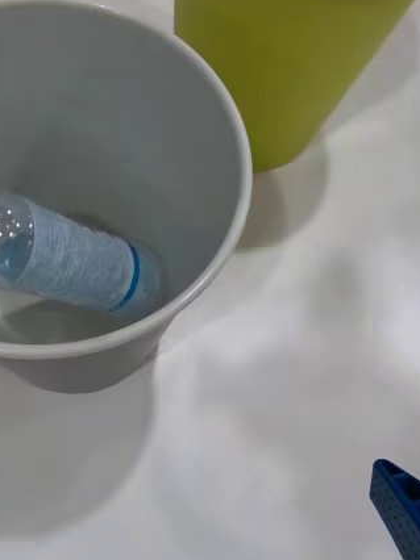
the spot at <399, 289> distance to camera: 52.4 centimeters
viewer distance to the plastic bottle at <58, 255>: 30.6 centimeters
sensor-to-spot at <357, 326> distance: 50.0 centimeters
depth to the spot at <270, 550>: 40.5 centimeters
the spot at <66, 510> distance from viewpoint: 38.9 centimeters
